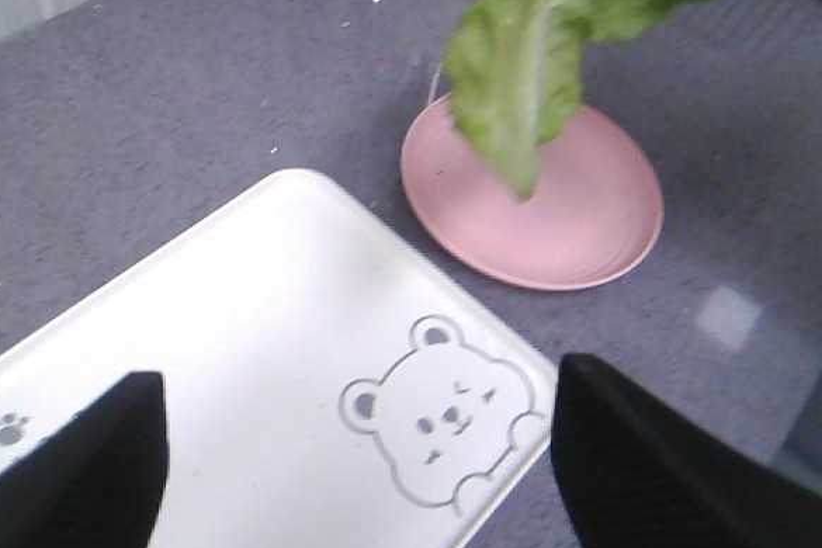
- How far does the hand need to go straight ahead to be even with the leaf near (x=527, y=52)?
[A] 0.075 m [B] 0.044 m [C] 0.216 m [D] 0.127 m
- C
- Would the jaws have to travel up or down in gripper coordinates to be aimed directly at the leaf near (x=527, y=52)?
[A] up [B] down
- A
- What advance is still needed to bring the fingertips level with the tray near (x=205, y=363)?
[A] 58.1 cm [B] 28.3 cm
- B
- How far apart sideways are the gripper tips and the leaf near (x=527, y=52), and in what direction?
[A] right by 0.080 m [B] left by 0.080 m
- A
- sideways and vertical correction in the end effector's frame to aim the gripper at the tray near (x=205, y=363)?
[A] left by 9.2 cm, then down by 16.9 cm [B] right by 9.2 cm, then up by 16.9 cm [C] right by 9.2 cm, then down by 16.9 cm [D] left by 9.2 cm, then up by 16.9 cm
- A
